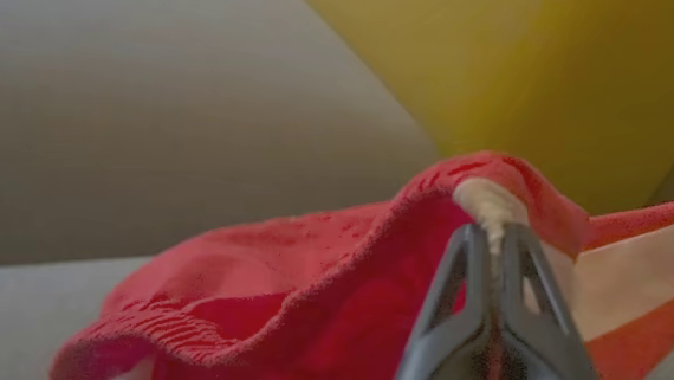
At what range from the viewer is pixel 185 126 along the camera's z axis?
1.539 feet

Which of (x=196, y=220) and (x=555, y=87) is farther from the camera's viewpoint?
(x=555, y=87)

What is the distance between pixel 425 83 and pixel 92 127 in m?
0.37

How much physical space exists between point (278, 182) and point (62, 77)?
0.17 meters

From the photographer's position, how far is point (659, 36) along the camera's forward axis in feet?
1.72

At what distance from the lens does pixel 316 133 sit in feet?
1.74

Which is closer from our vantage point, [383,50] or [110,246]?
[110,246]

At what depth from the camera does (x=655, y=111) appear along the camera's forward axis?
58.5cm

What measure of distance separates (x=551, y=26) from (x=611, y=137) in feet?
0.49

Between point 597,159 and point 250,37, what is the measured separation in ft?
1.28

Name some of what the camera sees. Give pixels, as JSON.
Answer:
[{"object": "garment", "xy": [266, 308]}]

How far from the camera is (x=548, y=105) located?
1.847 ft

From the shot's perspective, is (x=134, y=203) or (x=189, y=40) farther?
(x=189, y=40)

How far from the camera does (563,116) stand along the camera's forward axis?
566mm

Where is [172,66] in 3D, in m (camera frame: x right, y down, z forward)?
(-0.130, -0.100, 0.507)

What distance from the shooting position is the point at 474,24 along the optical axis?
2.040ft

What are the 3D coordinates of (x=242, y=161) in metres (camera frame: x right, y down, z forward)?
(-0.071, -0.023, 0.485)

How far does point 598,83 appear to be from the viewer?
544mm
